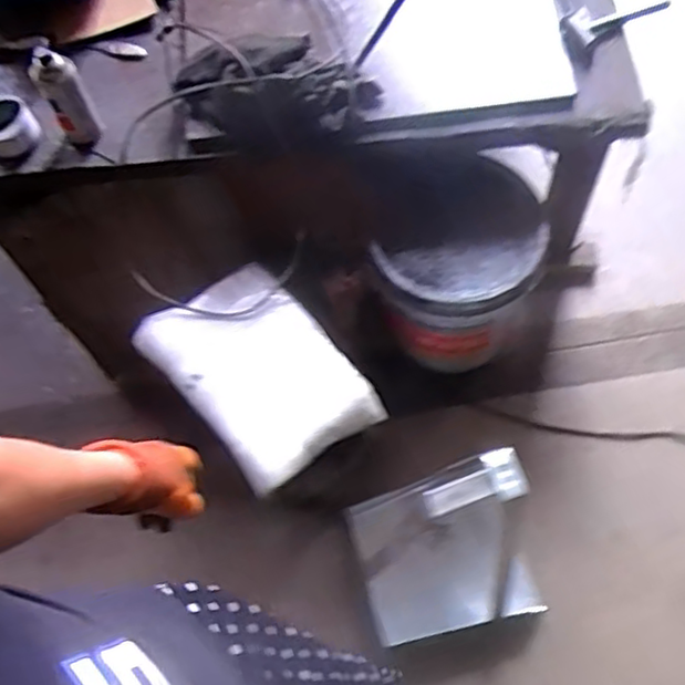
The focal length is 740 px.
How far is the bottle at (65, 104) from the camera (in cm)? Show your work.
Endpoints: (37, 47), (97, 144)
Real span ≈ 16.3 cm
Apparent span = sqrt((97 - 37)^2 + (144 - 47)^2) = 114 px
Depth = focal length * real span / apparent span = 740 * 16.3 / 114 = 105.8 cm
